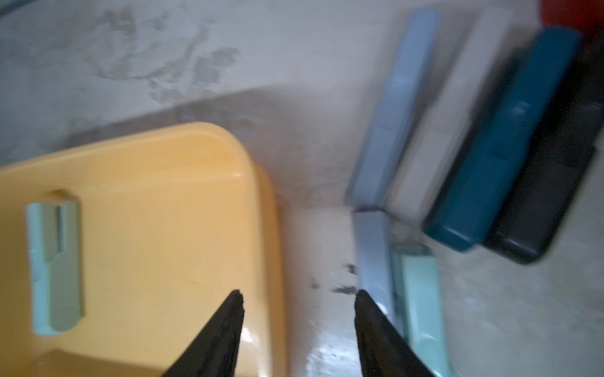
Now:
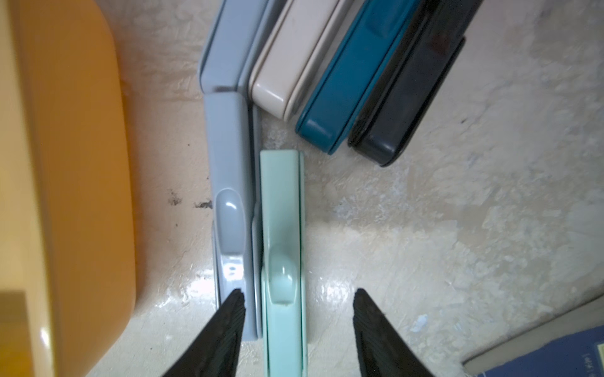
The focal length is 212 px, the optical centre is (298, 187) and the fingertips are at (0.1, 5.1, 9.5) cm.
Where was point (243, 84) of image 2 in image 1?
[383, 203]
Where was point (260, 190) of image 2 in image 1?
[402, 288]
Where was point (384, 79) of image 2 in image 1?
[515, 190]
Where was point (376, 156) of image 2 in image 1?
[516, 257]
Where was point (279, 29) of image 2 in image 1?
[410, 164]
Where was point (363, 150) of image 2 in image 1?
[502, 251]
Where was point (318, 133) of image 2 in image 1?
[453, 238]
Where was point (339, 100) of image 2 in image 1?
[472, 211]
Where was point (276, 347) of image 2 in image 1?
out of view
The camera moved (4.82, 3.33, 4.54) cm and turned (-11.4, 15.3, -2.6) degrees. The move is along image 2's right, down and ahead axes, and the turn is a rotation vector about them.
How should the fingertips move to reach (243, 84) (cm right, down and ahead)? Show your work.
Match in image 1: (383, 203)
Lens distortion: small
Corrected for the turn = (383, 203) rotated by (11.4, -15.3, 2.6) degrees = (323, 163)
Shift in x = 323 - 243 = 80 px
Pixels from centre = 323 - 298 = 25 px
Depth = (focal length × move right - pixels from centre × move ahead) / shift = (212 × 4.82 - 25 × 4.54) / 80 = (1021.84 - 113.5) / 80 = 908.34 / 80 = 11.4 cm
Right of the camera ≈ -2.9 cm
Down from the camera ≈ -5.1 cm
Offset = (right, down, depth) - fingertips = (-2.9, -5.1, 11.4) - (0.1, 5.1, 9.5) = (-3.0, -10.2, 1.9) cm
Between the fingers? no
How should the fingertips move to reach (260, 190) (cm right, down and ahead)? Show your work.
Match in image 1: (402, 288)
Lens distortion: small
Corrected for the turn = (402, 288) rotated by (11.4, -15.3, 2.6) degrees = (331, 237)
Shift in x = 331 - 260 = 71 px
Pixels from centre = 331 - 298 = 33 px
Depth = (focal length × move right - pixels from centre × move ahead) / shift = (212 × 4.82 - 33 × 4.54) / 71 = (1021.84 - 149.82) / 71 = 872.02 / 71 = 12.3 cm
Right of the camera = (x - centre x) × depth / focal length = (260 - 298) × 12.3 / 212 = -2.2 cm
Down from the camera = (y - centre y) × depth / focal length = (190 - 187) × 12.3 / 212 = 0.2 cm
Offset = (right, down, depth) - fingertips = (-2.2, 0.2, 12.3) - (0.1, 5.1, 9.5) = (-2.3, -4.9, 2.8) cm
Between the fingers? no
